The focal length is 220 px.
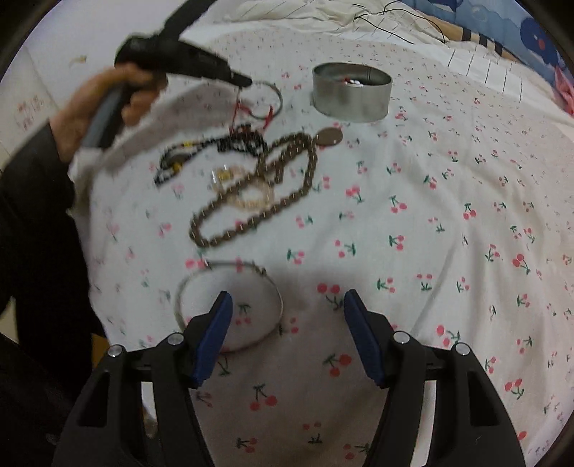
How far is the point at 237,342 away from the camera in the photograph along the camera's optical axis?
0.359 feet

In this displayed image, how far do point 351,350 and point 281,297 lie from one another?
0.158 feet

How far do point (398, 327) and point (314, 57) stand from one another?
474 mm

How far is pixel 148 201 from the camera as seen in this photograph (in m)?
0.175

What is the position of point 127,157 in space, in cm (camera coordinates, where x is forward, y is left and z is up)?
(22.3, 21.7, 11.3)

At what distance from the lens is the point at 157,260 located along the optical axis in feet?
0.467

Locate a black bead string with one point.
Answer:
(214,145)

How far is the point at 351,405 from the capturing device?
0.084 m

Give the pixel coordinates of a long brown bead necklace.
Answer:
(253,222)

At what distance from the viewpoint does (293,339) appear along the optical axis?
108 mm

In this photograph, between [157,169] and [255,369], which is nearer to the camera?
[255,369]

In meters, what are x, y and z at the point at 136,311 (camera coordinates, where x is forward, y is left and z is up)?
(0.127, 0.112, -0.052)

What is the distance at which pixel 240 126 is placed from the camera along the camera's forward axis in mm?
251

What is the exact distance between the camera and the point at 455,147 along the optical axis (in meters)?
0.161

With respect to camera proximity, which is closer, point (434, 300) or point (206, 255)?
point (434, 300)

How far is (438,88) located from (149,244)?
470 mm

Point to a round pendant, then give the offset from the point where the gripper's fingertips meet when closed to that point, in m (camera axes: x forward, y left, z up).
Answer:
(328, 136), offset (0.068, -0.039, 0.140)

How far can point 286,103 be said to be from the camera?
254 millimetres

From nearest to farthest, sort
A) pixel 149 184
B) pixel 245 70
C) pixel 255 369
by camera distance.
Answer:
1. pixel 255 369
2. pixel 149 184
3. pixel 245 70

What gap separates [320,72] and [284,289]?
0.265m
